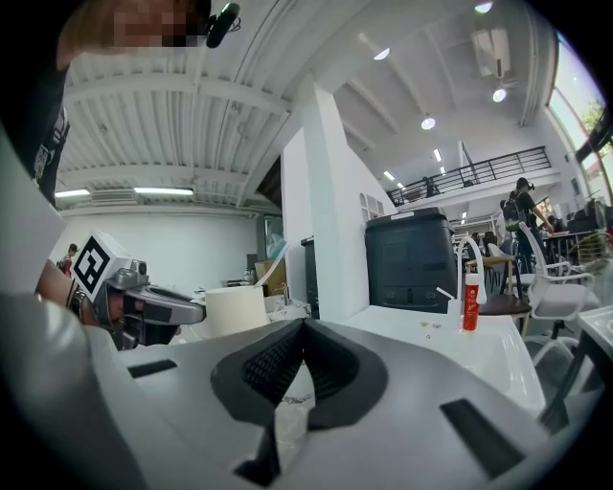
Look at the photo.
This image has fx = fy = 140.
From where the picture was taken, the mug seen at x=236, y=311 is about 16.4 centimetres away.
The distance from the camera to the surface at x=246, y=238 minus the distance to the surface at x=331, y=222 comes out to 311.3 centimetres.
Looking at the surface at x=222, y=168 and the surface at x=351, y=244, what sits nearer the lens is the surface at x=351, y=244.
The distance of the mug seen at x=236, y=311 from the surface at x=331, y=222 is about 67.8 centimetres.
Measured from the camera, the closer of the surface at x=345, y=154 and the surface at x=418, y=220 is the surface at x=418, y=220.
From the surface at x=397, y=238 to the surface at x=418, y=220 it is 15.9 centimetres.
